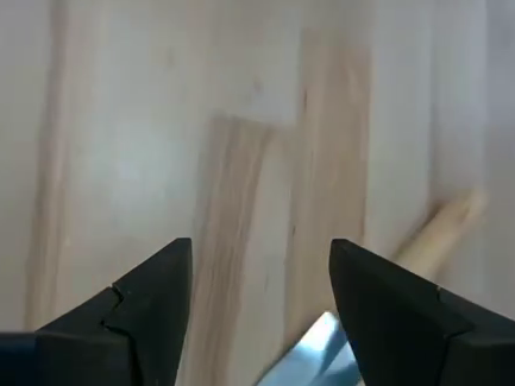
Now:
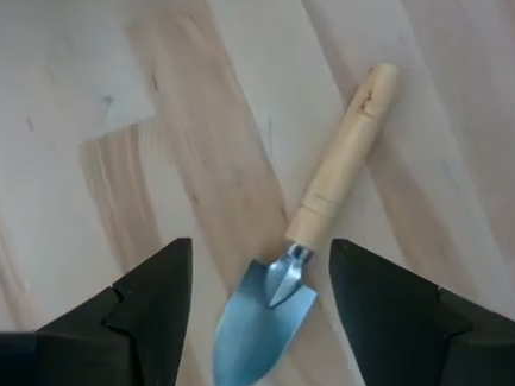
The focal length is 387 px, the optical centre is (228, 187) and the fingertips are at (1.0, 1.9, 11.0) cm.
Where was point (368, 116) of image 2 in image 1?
[460, 229]
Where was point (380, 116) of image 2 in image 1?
[465, 233]
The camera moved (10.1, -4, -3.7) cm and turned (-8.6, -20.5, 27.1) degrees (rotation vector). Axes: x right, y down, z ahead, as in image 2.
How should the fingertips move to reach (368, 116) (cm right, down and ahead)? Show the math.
Same point in image 1: (460, 229)
Lens distortion: small
Corrected for the turn = (460, 229) rotated by (8.6, 20.5, -27.1) degrees = (690, -19)
Parallax in x = 690 - 368 = 322 px
Pixels from centre = 690 - 228 = 462 px
Depth = (focal length * move right - pixels from centre * move ahead) / parallax = (387 * 10.1 - 462 * (-3.7)) / 322 = (3908.7 - (-1709.4)) / 322 = 5618.1 / 322 = 17.4 cm
Right of the camera = (x - centre x) * depth / focal length = (368 - 228) * 17.4 / 387 = 6.3 cm
Down from the camera = (y - centre y) * depth / focal length = (116 - 187) * 17.4 / 387 = -3.2 cm
From the fingertips = (right, down, depth) - fingertips = (6.3, -3.2, 17.4) - (1.0, 1.9, 11.0) = (5.3, -5.1, 6.4) cm
Between the fingers? no
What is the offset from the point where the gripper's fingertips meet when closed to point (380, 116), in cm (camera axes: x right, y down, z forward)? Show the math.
Same point in image 1: (465, 233)
Lens distortion: small
Corrected for the turn = (465, 233) rotated by (8.6, 20.5, -27.1) degrees = (702, -18)
Parallax in x = 702 - 380 = 322 px
Pixels from centre = 702 - 228 = 474 px
Depth = (focal length * move right - pixels from centre * move ahead) / parallax = (387 * 10.1 - 474 * (-3.7)) / 322 = (3908.7 - (-1753.8)) / 322 = 5662.5 / 322 = 17.6 cm
Right of the camera = (x - centre x) * depth / focal length = (380 - 228) * 17.6 / 387 = 6.9 cm
Down from the camera = (y - centre y) * depth / focal length = (116 - 187) * 17.6 / 387 = -3.2 cm
From the fingertips = (right, down, depth) - fingertips = (6.9, -3.2, 17.6) - (1.0, 1.9, 11.0) = (5.9, -5.1, 6.6) cm
Between the fingers? no
